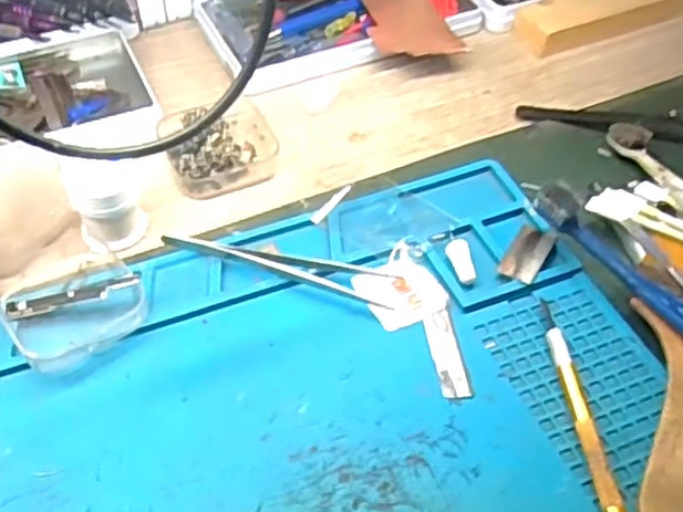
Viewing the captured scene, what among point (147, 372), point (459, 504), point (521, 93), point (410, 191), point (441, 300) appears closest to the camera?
point (459, 504)

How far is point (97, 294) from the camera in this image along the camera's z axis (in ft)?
1.160

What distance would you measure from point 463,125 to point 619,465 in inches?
9.09

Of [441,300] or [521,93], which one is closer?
[441,300]

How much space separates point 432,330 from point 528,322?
0.048m

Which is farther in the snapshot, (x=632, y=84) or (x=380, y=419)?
(x=632, y=84)

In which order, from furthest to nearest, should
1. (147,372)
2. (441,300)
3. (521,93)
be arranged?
(521,93) → (441,300) → (147,372)

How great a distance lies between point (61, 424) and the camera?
0.318 metres

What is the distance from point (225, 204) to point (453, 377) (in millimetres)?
164

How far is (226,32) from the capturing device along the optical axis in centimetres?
50.5

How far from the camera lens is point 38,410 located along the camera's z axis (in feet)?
1.052

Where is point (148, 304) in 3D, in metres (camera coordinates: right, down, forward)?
(-0.094, 0.024, 0.361)

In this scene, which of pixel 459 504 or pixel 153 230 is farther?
pixel 153 230

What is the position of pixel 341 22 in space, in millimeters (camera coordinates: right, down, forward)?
(-1, -160, 536)

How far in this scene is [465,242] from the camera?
0.395 meters

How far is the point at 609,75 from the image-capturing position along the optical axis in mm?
510

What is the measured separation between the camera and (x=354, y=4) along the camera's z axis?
54.3 centimetres

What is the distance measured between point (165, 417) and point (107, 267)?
8.8 cm

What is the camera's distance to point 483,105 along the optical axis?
0.484 m

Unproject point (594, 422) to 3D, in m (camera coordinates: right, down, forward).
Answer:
(0.112, 0.074, 0.334)

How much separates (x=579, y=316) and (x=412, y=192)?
0.110m

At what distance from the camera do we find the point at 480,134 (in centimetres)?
47.0

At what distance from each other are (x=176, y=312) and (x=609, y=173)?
258 millimetres
